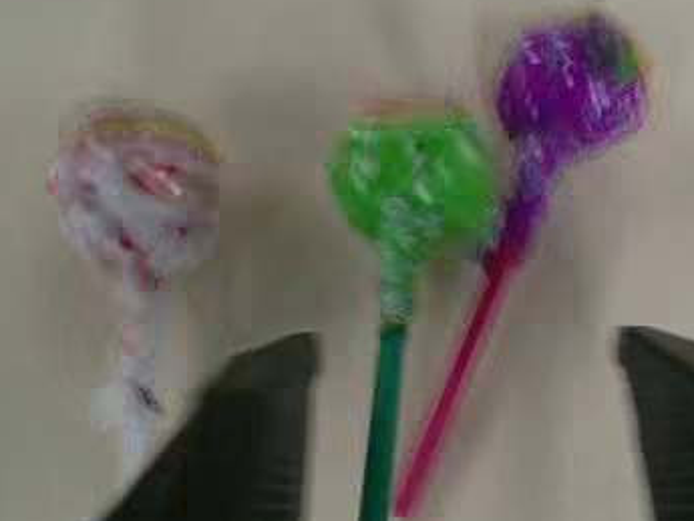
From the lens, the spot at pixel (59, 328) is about 13.9 centimeters away.
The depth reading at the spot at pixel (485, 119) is 14.6 centimeters.
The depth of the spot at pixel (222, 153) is 14.7 centimeters.
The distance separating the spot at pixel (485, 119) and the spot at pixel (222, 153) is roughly 4.9 centimeters.
